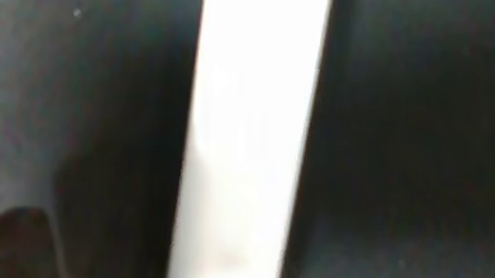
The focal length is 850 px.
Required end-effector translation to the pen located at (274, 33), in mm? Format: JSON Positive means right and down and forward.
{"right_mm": -16, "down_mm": -35, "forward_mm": 2}
